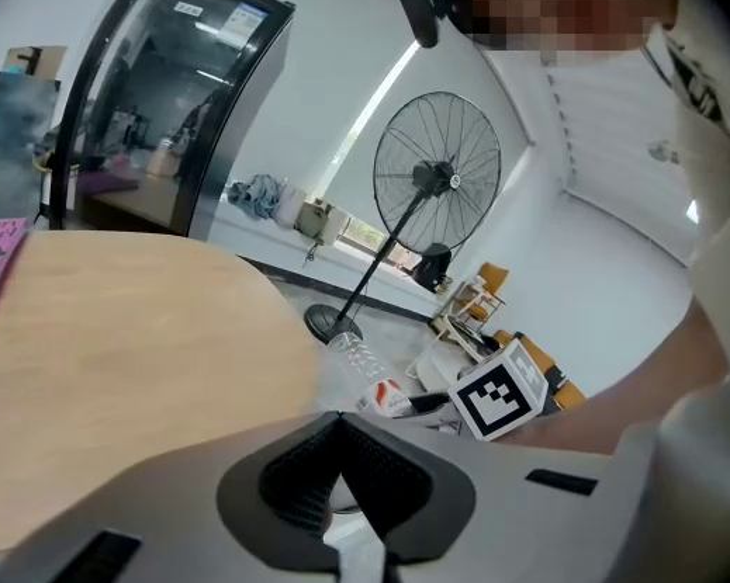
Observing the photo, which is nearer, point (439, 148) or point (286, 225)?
point (439, 148)

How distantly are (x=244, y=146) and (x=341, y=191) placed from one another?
73.5 cm

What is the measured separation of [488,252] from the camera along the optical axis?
2.369 metres

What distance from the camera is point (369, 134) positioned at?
4.451ft

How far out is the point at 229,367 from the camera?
0.239 m

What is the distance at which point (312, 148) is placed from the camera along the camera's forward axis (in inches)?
50.25

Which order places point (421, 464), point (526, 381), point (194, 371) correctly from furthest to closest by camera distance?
point (194, 371)
point (526, 381)
point (421, 464)

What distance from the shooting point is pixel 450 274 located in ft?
7.771

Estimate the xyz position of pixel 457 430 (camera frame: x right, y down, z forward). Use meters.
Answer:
(0.099, 0.140, 0.186)

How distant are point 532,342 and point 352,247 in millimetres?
2618

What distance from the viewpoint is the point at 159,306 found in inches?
9.31

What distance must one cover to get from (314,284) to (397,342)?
830mm

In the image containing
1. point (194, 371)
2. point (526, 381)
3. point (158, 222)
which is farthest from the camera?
point (158, 222)

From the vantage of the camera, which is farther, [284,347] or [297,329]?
[297,329]

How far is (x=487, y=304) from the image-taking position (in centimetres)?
245.2

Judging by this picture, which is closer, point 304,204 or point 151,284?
point 151,284

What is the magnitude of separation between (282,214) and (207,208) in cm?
68.5

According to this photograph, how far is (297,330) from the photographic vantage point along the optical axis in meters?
0.391

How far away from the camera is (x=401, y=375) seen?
135.3cm

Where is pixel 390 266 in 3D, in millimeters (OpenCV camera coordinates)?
(250, -250, 2098)

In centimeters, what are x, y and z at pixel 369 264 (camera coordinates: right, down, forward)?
(3.5, -21.9, 173.9)

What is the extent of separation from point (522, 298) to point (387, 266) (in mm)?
2097

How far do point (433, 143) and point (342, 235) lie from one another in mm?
1058
